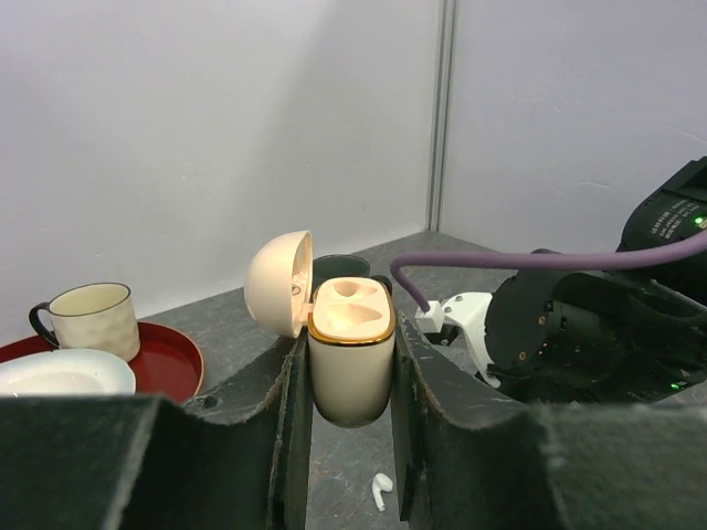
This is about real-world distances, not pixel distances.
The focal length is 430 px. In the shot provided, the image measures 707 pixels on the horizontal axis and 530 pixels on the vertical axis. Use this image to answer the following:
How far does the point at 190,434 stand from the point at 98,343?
21.69 inches

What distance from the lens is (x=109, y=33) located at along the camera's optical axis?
555mm

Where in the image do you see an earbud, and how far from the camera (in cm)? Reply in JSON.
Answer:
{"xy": [381, 486], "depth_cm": 37.7}

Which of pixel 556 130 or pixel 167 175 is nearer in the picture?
pixel 167 175

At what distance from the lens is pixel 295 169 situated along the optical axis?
2.619 ft

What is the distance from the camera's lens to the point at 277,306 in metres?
0.10

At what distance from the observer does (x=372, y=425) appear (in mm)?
457

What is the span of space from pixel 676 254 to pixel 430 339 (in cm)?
17.4

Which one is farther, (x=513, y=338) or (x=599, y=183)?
(x=599, y=183)

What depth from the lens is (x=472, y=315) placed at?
325 millimetres

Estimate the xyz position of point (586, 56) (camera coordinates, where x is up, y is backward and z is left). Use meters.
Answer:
(0.361, -0.737, -0.389)

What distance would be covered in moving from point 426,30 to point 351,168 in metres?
0.33

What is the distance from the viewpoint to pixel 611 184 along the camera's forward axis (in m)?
0.75

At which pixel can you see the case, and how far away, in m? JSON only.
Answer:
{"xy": [351, 366], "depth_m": 0.103}

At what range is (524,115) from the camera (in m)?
0.85

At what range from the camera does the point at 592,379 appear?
0.23 m

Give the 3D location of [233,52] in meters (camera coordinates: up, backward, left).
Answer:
(0.330, -0.661, 0.194)

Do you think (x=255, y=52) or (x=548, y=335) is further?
(x=255, y=52)

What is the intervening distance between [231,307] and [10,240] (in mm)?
299
